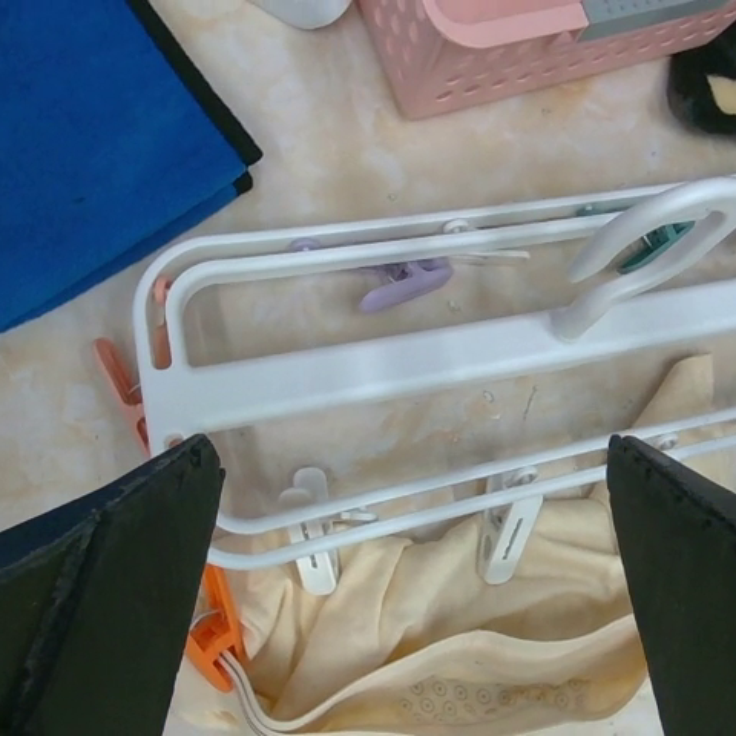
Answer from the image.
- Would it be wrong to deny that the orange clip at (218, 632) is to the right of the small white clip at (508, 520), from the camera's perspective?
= no
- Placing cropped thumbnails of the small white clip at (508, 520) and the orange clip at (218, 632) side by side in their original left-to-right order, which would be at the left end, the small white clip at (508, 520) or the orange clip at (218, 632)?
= the orange clip
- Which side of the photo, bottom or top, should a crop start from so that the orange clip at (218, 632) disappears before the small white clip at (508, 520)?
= bottom
